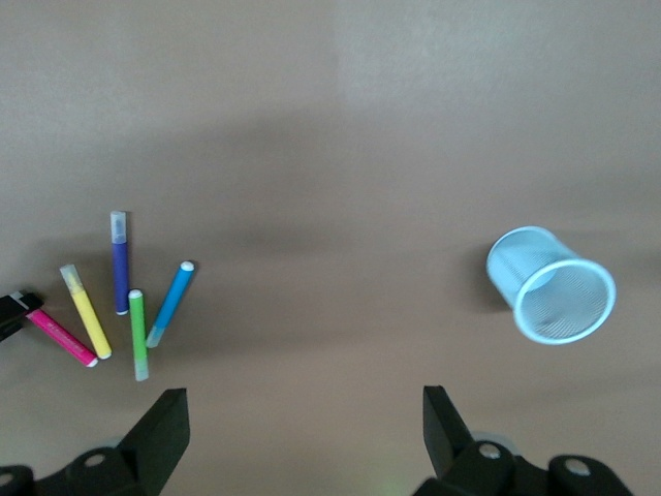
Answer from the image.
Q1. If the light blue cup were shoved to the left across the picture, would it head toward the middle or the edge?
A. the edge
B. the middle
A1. B

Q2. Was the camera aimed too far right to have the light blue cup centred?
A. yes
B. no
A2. B

